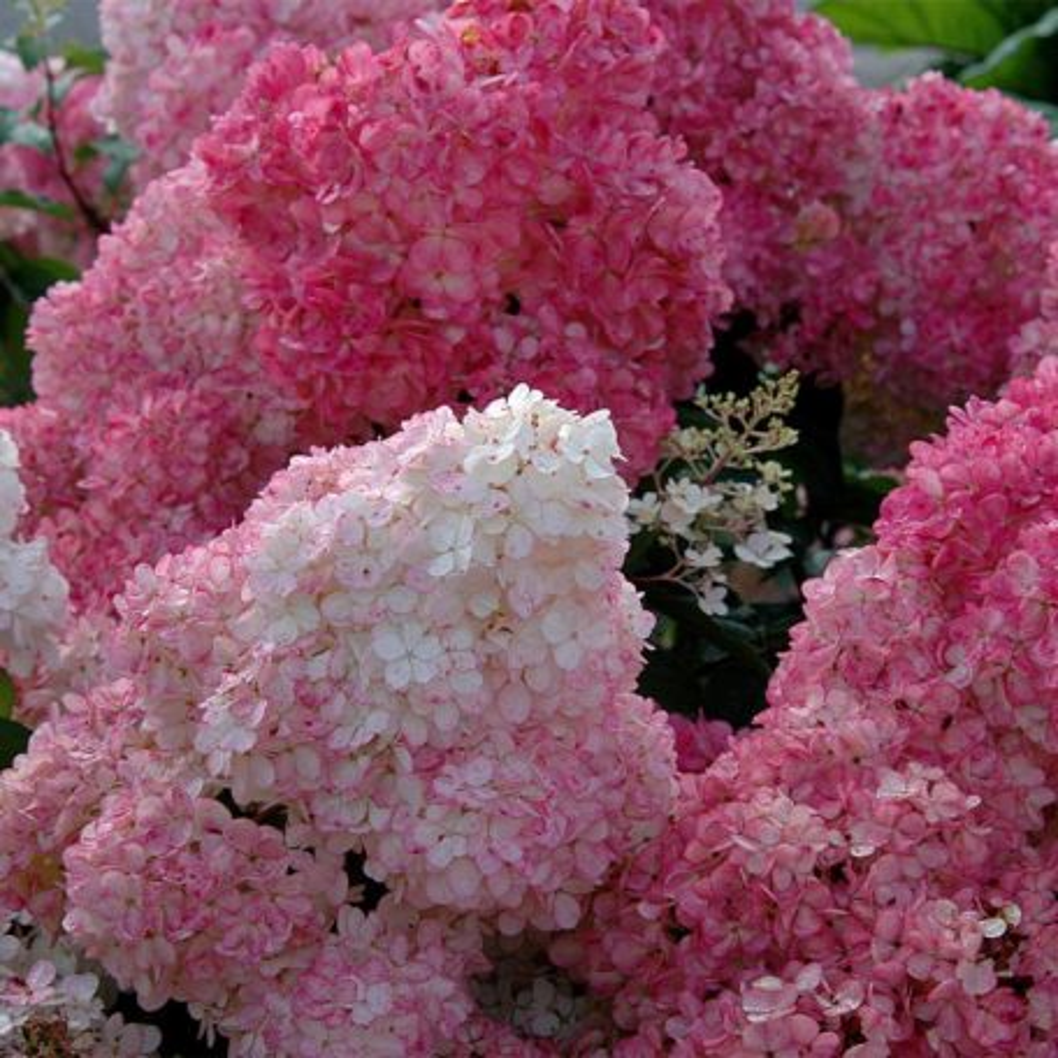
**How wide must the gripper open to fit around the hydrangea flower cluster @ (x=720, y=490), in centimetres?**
6

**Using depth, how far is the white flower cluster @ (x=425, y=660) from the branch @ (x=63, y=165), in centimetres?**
72

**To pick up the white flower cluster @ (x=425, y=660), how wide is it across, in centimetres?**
16

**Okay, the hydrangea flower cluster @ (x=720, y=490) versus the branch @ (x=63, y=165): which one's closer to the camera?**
hydrangea flower cluster

